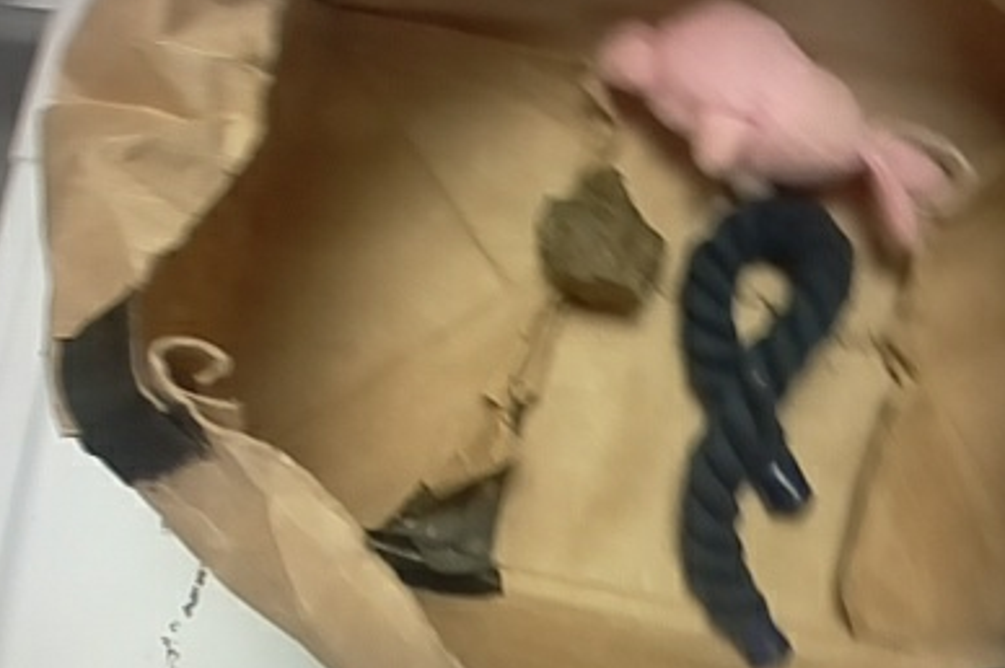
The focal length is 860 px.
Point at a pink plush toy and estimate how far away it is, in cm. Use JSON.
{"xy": [762, 115], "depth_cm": 22.3}
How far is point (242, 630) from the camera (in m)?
0.243
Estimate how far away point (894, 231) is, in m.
0.234
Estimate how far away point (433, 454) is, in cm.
24.0
